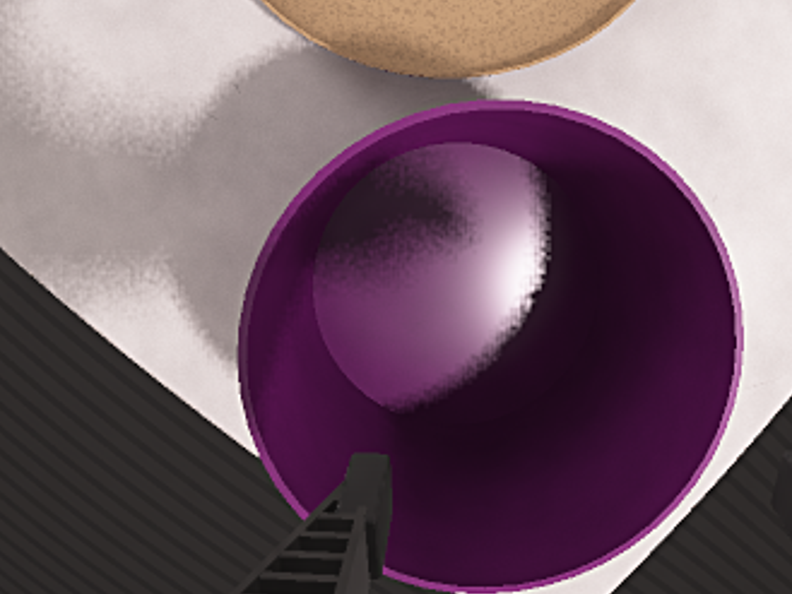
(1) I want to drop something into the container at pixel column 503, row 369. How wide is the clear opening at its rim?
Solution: Approximately 12.8 centimeters.
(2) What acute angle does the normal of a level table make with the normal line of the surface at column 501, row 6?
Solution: Approximately 0 degrees.
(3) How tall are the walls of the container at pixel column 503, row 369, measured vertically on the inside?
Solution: Approximately 11.9 centimeters.
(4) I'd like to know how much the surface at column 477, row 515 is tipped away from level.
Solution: Approximately 88 degrees.
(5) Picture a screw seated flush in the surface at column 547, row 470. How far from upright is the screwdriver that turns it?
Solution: Approximately 88 degrees.
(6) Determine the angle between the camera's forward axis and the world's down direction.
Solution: Approximately 10 degrees.
